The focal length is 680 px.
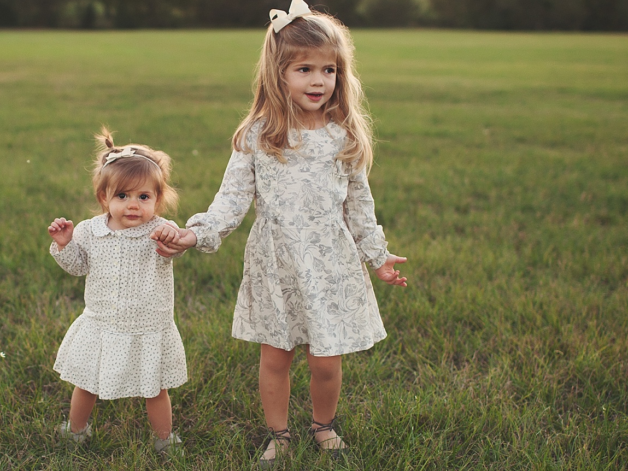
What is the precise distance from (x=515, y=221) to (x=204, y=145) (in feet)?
13.5

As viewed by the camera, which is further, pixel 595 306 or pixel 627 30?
pixel 627 30

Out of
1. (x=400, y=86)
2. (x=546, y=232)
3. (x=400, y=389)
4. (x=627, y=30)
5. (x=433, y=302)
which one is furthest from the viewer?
(x=627, y=30)

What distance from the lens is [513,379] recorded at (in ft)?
10.5

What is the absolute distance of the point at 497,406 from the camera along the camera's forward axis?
292 cm

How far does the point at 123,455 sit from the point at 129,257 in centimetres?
73

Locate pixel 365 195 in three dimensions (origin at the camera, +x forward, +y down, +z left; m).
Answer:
(2.66, -0.15, -0.18)

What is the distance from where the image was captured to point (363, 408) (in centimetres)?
285

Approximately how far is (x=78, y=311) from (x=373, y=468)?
6.07ft

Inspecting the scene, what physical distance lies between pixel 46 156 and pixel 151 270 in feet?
18.3

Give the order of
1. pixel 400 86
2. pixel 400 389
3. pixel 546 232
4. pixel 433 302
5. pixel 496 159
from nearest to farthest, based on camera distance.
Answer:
pixel 400 389 < pixel 433 302 < pixel 546 232 < pixel 496 159 < pixel 400 86

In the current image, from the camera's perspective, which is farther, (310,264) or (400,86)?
(400,86)

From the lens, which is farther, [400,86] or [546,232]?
[400,86]

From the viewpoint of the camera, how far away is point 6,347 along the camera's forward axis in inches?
121

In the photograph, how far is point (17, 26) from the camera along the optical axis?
6344 cm

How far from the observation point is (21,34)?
154 feet

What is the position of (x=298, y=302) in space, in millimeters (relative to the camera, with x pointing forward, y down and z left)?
(2549, 247, 66)

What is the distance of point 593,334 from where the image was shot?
361 cm

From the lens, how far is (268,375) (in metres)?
2.61

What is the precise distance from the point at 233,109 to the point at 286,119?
372 inches

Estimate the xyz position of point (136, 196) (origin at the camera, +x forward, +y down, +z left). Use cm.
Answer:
(230, -14, 61)

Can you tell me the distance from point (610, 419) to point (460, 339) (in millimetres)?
769

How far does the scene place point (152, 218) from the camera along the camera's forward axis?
2386 mm
